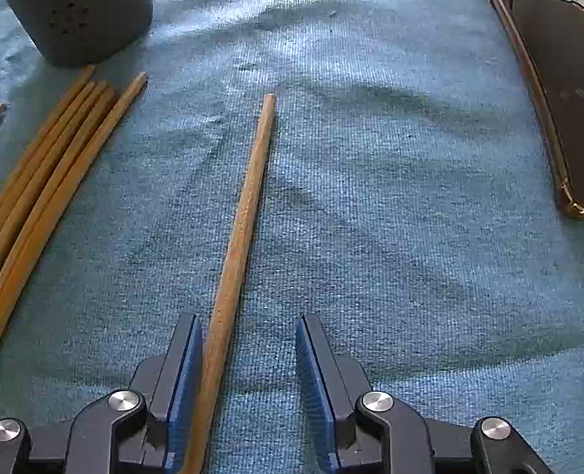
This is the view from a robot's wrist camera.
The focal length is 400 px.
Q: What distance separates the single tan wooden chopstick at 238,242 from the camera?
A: 14.1 cm or so.
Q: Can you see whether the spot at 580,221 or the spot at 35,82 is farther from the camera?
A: The spot at 35,82 is farther.
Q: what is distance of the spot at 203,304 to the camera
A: It's 13.5 cm away.
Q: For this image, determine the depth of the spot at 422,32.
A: Depth: 18.2 cm.
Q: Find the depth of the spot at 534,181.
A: 14.9 cm from the camera.
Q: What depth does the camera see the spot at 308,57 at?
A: 17.6 cm, roughly.
